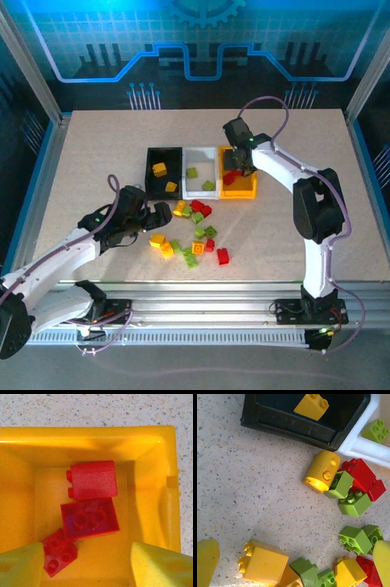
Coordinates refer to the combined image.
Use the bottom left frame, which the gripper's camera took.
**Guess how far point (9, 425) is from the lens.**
Approximately 16.8 centimeters.

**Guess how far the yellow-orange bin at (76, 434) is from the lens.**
Approximately 9.3 centimeters.

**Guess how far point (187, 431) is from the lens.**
Approximately 18.1 centimeters.

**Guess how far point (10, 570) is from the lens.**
Approximately 5.9 centimeters.

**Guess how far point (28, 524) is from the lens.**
Approximately 14.2 centimeters.

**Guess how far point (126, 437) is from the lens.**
Approximately 9.6 centimeters.

